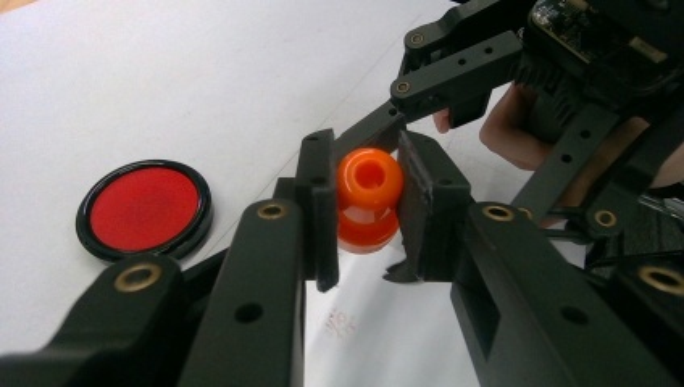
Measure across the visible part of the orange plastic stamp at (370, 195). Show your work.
Real size ≈ 3.3 cm
Endpoints: (370, 149), (370, 252)
Size in the image = 252 − 149 = 103 px
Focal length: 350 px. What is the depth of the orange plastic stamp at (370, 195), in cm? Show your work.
Distance = focal length × real size / size in the image = 350 × 3.3 / 103 = 11.2 cm
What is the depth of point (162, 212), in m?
0.191
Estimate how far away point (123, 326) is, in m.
0.050
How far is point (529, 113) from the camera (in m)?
0.162
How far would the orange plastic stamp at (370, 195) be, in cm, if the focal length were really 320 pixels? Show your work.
Distance = focal length × real size / size in the image = 320 × 3.3 / 103 = 10.3 cm
